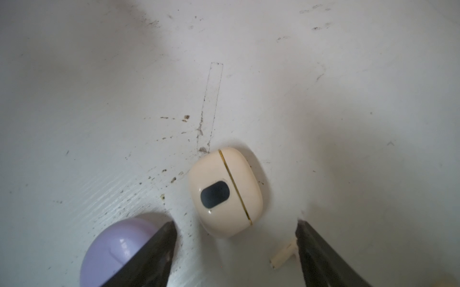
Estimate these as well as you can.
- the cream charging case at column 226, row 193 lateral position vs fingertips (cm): left 0.5
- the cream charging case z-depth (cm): 10.5
